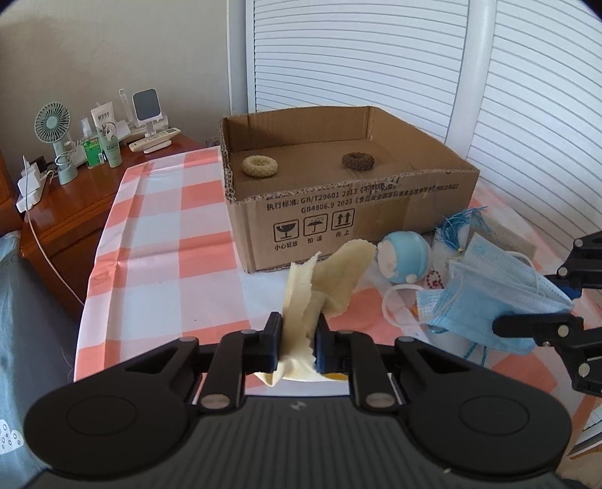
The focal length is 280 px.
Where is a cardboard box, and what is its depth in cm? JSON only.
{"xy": [316, 204], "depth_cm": 21.1}
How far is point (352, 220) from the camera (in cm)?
23.5
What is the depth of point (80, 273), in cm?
47.4
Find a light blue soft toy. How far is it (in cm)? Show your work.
Location: (404, 253)
Edges: (403, 231), (403, 283)
Apparent size = 283 - 231 = 52 px
True size ≈ 4.3 cm
Distance = focal length * true size / apparent size = 280 * 4.3 / 52 = 23.2 cm
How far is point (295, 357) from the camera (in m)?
0.134
